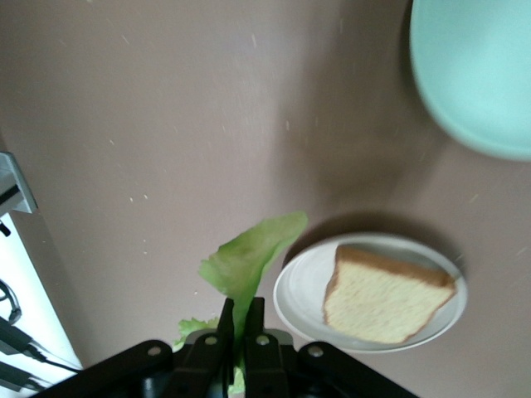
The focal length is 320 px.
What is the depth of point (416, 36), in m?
0.192
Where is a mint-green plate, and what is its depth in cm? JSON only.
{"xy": [470, 45], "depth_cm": 20.2}
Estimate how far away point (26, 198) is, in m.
0.362
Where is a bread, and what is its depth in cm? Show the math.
Pixel: (382, 298)
Edges: (327, 285), (434, 313)
Size in pixels = sqrt((434 - 327)**2 + (313 - 285)**2) = 111 px
Real size ~ 11.0 cm
Distance = focal length * real size / size in pixels = 320 * 11.0 / 111 = 31.7 cm
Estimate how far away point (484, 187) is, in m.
0.271
